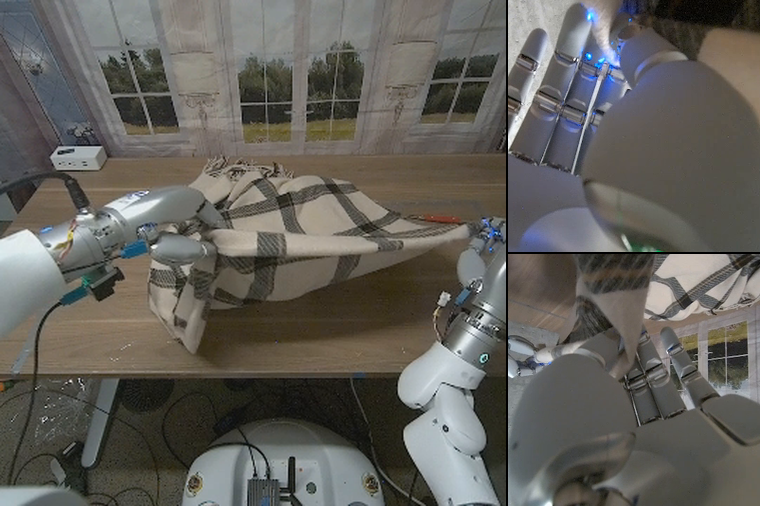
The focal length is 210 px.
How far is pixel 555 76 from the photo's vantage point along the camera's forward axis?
119 millimetres

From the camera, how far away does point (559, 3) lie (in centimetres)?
71.1

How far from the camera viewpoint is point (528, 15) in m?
0.582

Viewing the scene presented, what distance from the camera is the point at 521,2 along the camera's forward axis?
54.3 centimetres

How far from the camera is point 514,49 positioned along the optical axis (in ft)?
1.850
